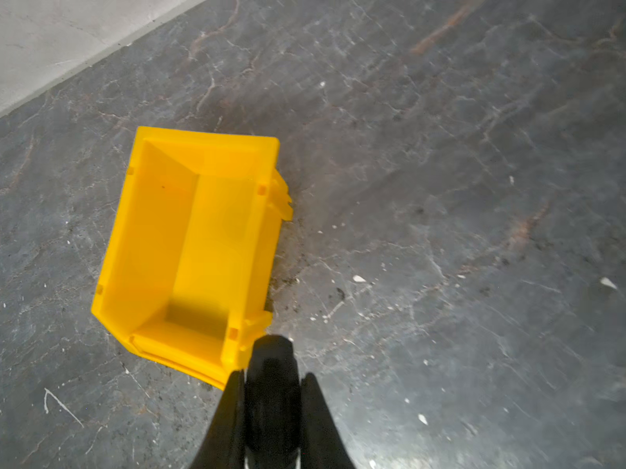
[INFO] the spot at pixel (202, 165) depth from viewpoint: 23 centimeters
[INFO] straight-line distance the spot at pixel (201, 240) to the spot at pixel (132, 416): 18 centimeters
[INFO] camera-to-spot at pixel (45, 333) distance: 27 centimeters
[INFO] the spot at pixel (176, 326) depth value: 24 centimeters
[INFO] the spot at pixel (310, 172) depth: 25 centimeters
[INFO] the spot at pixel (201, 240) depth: 25 centimeters
